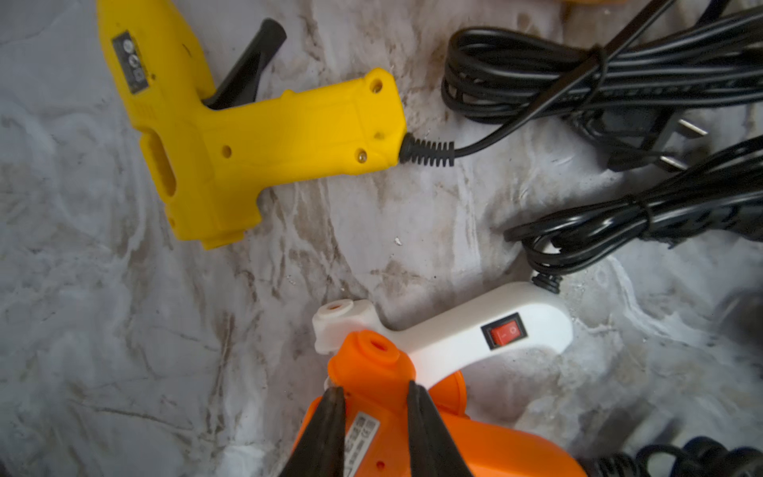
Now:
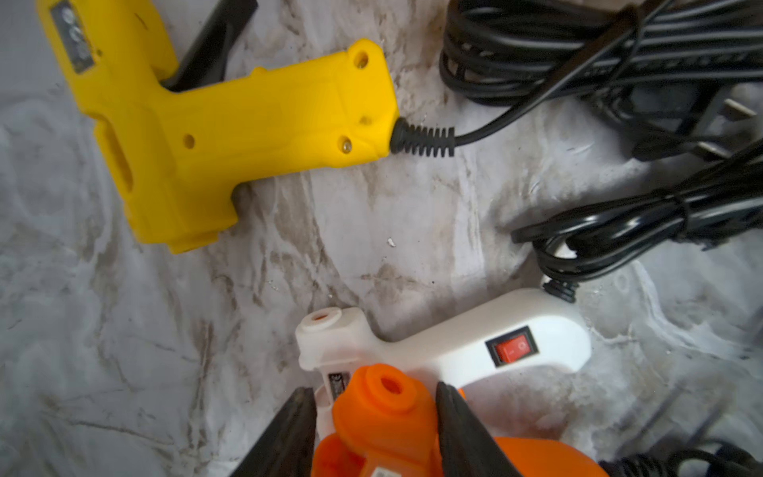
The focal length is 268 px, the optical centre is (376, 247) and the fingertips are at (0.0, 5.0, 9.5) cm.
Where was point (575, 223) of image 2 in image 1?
[557, 223]
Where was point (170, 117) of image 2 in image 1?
[210, 131]
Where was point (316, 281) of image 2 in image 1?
[329, 276]
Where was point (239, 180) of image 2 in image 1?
[266, 185]
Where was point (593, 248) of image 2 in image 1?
[574, 245]
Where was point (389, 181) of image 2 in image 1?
[397, 187]
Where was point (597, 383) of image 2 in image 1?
[582, 369]
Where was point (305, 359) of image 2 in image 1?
[321, 344]
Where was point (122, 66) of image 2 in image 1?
[172, 88]
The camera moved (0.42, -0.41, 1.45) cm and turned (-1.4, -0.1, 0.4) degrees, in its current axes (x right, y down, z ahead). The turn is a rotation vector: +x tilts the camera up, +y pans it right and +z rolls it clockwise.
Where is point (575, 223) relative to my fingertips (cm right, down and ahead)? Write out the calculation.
In image 1: (557, 223)
Lens distortion: small
With the camera's turn undone = (557, 223) rotated by (1.4, 0.1, -0.4) degrees = (558, 215)
Disparity in x = 558 - 575 = -17 px
Pixels from centre = 558 - 376 = 182 px
Depth = (focal length · move right - pixels from centre · move ahead) / disparity = (268 · 0.42 - 182 · 1.45) / (-17) = (112.56 - 263.9) / (-17) = -151.34 / (-17) = 8.9 cm
Right of the camera = (x - centre x) · depth / focal length = (575 - 376) · 8.9 / 268 = 6.6 cm
Down from the camera = (y - centre y) · depth / focal length = (223 - 247) · 8.9 / 268 = -0.8 cm
Offset = (right, down, depth) - fingertips = (6.6, -0.8, 8.9) - (0.0, 5.0, 9.5) = (6.6, -5.8, -0.6) cm
Between the fingers? no
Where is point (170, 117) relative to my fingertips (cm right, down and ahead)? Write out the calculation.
In image 1: (210, 131)
Lens distortion: small
With the camera's turn undone = (210, 131) rotated by (1.4, 0.1, -0.4) degrees = (208, 124)
Disparity in x = 208 - 170 = 38 px
Pixels from centre = 208 - 376 = -168 px
Depth = (focal length · move right - pixels from centre · move ahead) / disparity = (268 · 0.42 - (-168) · 1.45) / 38 = (112.56 - (-243.6)) / 38 = 356.16 / 38 = 9.4 cm
Right of the camera ≈ -7.3 cm
Down from the camera ≈ -4.3 cm
Offset = (right, down, depth) - fingertips = (-7.3, -4.3, 9.4) - (0.0, 5.0, 9.5) = (-7.3, -9.3, -0.1) cm
Between the fingers? no
